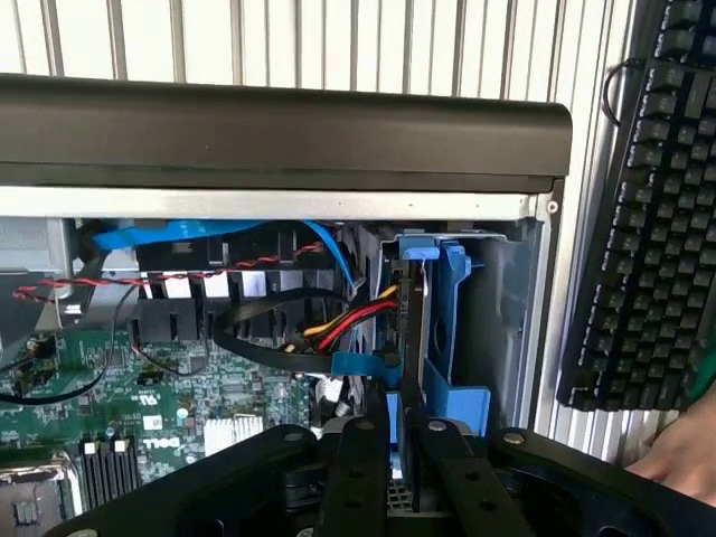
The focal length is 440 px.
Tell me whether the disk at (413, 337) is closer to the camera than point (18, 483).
Yes

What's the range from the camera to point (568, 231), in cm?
37.8 cm

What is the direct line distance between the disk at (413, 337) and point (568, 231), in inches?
9.5 in

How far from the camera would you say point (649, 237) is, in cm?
34.9 cm

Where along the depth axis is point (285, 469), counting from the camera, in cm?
9.7 cm

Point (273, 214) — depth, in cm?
16.8 cm

